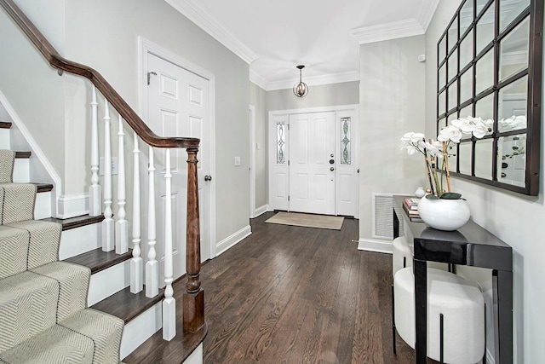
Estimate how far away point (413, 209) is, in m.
1.990
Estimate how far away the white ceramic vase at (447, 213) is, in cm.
137.2
